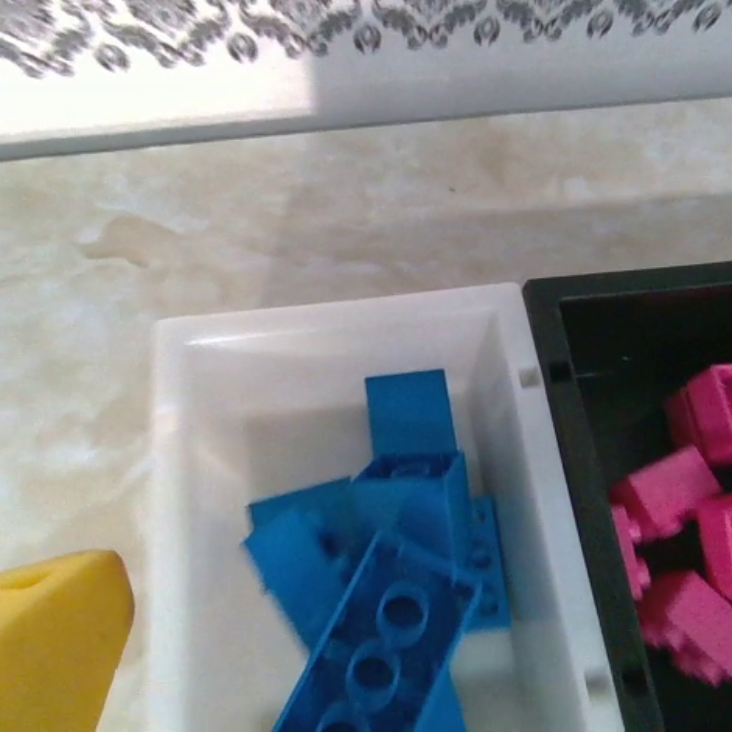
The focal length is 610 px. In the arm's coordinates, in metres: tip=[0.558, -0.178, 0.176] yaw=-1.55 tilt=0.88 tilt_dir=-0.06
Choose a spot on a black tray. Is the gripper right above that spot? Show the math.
Black tray: at (687, 297)
Spot straight below the gripper: (403, 609)
Offset right in the picture ≈ 0.098 m
Offset up in the picture ≈ 0.104 m
Picture right, in the arm's axes = (cos(yaw), sin(yaw)) = (cos(-1.55), sin(-1.55)) = (0.021, -1.000)
Picture up, in the arm's axes = (-sin(yaw), cos(yaw)) = (1.000, 0.021)
Move = offset right · picture right + offset up · picture up = 0.098 · (0.021, -1.000) + 0.104 · (1.000, 0.021) = (0.106, -0.096) m
Goal = tip + move = (0.558, -0.178) + (0.106, -0.096) = (0.664, -0.274) m
Length of the move = √(0.106² + (-0.096)²) = 0.143 m
Lined up (within 0.02 m)? 0.143 ≥ 0.02, so no
